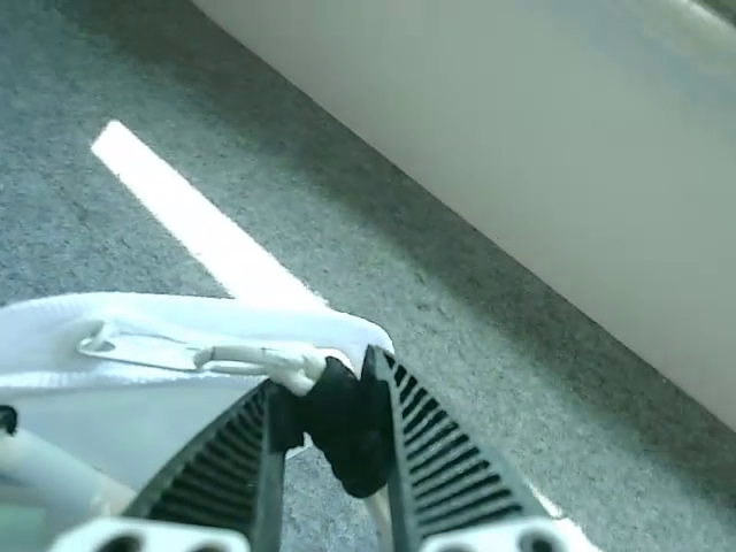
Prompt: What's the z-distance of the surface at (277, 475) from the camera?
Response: 9.4 centimetres

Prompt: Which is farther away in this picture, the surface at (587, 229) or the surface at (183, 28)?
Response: the surface at (183, 28)

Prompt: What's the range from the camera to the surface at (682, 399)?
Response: 46.5 centimetres

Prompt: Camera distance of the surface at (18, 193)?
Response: 39.0 centimetres

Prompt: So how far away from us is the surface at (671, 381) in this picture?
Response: 47.5 centimetres

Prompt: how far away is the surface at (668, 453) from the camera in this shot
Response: 42.4 centimetres

